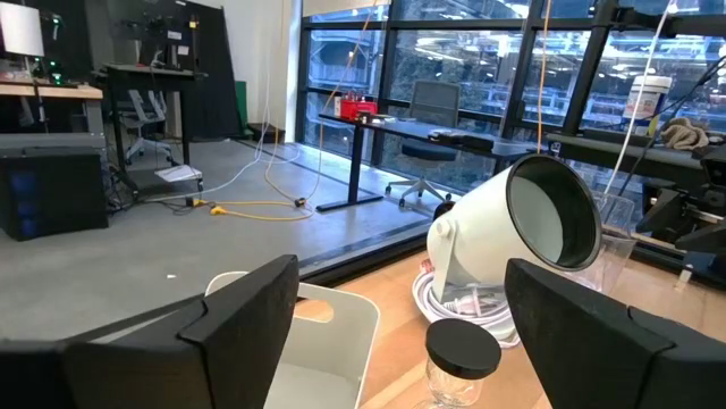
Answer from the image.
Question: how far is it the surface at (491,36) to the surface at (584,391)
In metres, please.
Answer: About 4.038 metres.

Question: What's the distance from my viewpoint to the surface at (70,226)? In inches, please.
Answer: About 89.1 inches.

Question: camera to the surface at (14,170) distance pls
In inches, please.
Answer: About 78.1 inches.

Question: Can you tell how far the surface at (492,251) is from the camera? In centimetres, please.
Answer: About 33.9 centimetres.

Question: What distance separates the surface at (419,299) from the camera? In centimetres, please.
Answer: About 40.9 centimetres.

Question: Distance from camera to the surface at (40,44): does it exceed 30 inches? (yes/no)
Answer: Yes.

